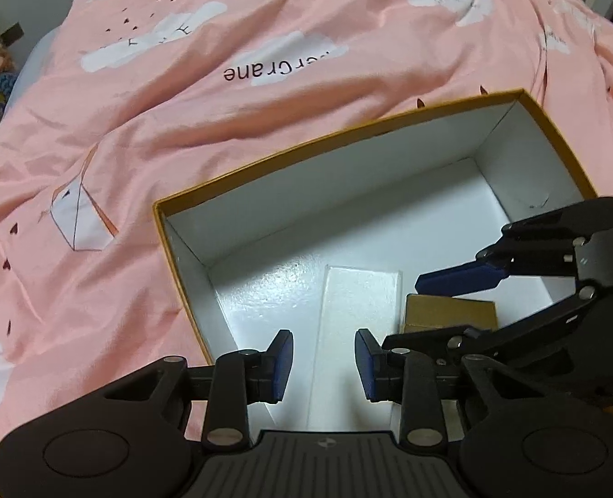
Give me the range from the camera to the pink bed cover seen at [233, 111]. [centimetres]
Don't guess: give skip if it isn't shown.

roughly 29.9 centimeters

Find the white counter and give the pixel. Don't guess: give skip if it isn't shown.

skip

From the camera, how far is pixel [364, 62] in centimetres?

roughly 33.0 centimeters

